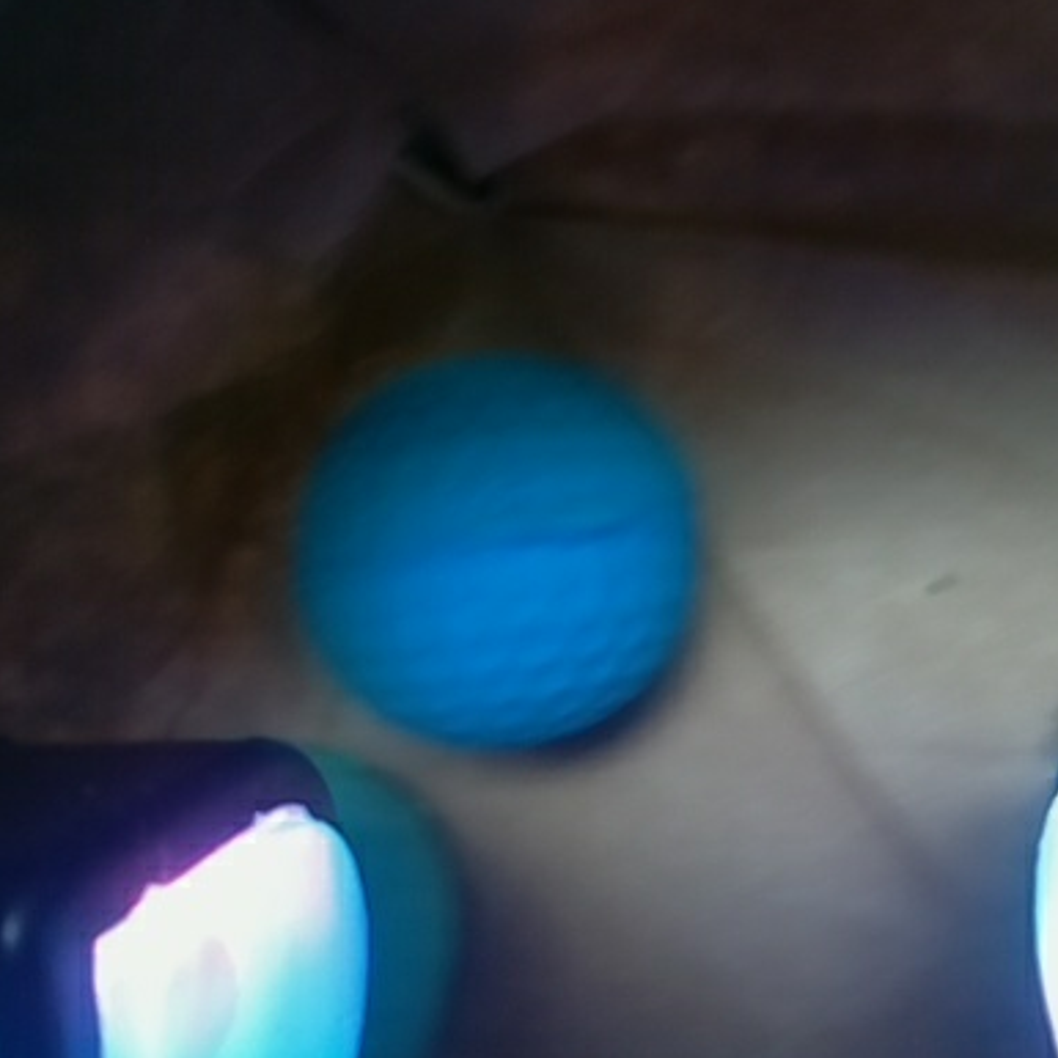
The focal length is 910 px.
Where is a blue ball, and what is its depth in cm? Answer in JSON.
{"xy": [496, 531], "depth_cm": 8.5}
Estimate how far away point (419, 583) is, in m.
0.09
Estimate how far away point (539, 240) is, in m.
0.12
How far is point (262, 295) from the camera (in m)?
0.10
